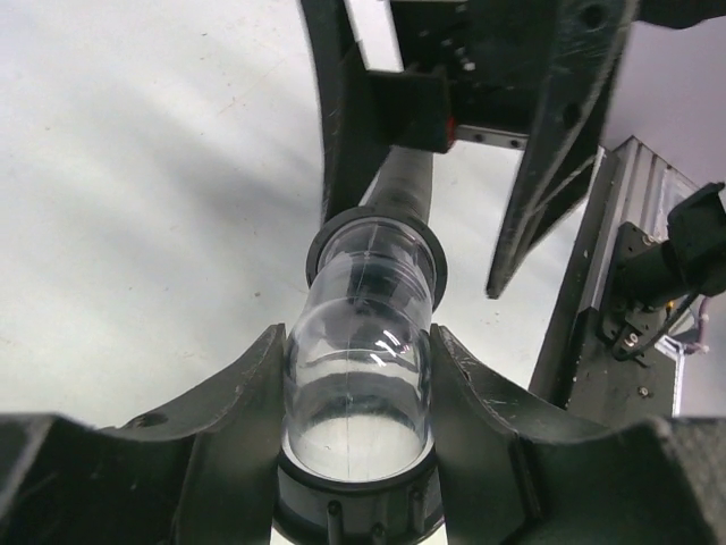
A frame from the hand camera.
As far as I can tell, point (499, 292) is 19cm from the camera.
Of point (364, 80) and point (557, 47), the one in front from the camera's view is point (557, 47).
The difference in camera distance, point (686, 70) minus point (233, 437), is 54cm.
The Euclidean distance from point (558, 302) to point (499, 292) measures 33cm.
Between point (497, 377) and point (558, 302), the one that lies farther from the camera is point (558, 302).
